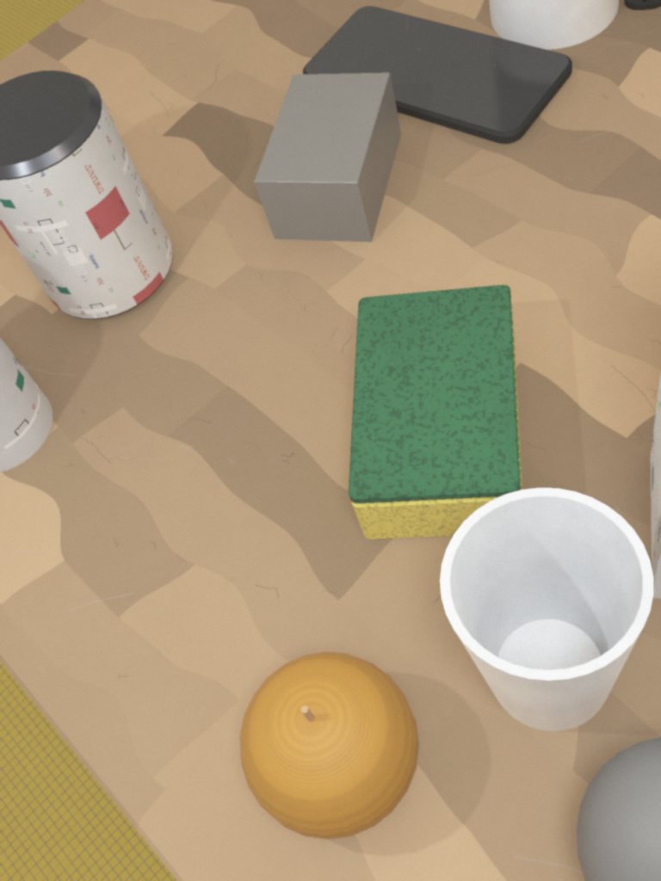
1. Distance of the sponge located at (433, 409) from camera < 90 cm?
yes
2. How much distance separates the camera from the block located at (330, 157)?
approx. 51.1 cm
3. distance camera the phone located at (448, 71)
approx. 58.2 cm
